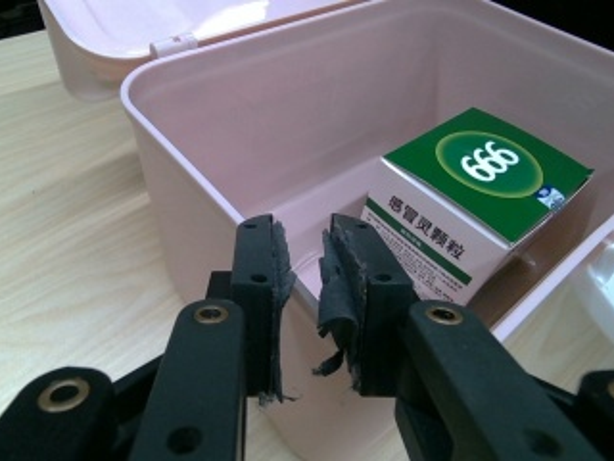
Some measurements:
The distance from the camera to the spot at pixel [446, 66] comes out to 0.28 metres.
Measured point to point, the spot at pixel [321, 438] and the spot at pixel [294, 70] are 0.18 metres apart.
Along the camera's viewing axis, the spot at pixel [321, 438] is 0.16 metres out.
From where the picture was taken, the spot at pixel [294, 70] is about 0.22 metres away.
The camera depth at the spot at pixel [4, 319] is 0.21 metres.
